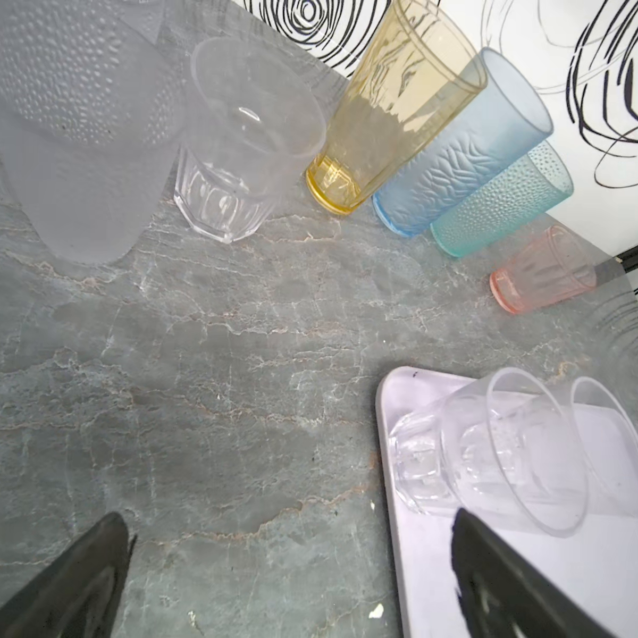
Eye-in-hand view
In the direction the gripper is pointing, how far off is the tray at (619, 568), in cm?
13.8 cm
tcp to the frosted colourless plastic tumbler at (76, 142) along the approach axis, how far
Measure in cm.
8.5 cm
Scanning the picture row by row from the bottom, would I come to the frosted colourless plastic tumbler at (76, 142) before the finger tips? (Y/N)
N
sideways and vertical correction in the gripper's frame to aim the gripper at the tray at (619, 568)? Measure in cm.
Right 31.0 cm / down 25.3 cm
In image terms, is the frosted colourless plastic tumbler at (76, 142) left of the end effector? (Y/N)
Y
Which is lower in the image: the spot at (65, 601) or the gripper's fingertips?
The spot at (65, 601)
